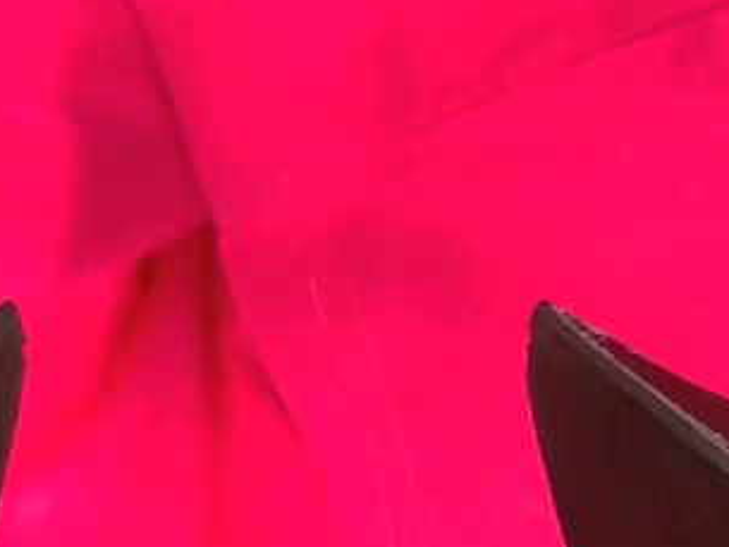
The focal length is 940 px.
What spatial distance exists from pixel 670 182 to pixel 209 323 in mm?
102

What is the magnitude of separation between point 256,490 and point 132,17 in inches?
3.96

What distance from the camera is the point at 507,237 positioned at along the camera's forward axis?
0.192m

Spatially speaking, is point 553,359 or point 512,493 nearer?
point 553,359

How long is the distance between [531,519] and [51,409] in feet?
0.342

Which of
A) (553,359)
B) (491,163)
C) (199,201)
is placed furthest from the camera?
(491,163)

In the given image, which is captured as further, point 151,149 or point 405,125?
point 405,125

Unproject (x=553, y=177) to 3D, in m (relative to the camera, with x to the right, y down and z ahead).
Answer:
(0.039, -0.020, 0.195)

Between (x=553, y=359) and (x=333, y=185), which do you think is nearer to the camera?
(x=553, y=359)

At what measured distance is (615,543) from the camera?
0.385 feet

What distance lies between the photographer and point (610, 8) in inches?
7.75

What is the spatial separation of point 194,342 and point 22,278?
0.127 ft

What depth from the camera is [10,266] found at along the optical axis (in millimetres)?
160

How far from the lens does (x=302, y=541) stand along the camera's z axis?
0.670 ft

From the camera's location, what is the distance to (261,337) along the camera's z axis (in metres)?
0.182

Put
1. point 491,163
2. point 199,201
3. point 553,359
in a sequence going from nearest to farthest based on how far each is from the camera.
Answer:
1. point 553,359
2. point 199,201
3. point 491,163

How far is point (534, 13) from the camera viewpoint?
19.1 cm

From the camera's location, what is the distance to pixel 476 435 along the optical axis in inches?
7.84

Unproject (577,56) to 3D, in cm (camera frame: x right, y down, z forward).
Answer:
(4.4, -4.6, 19.7)

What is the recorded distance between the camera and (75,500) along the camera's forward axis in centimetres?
19.4

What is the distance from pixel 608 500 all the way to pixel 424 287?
7.6 centimetres

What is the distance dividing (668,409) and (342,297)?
0.088 metres

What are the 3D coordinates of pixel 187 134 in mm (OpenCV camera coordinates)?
(-30, -24, 157)
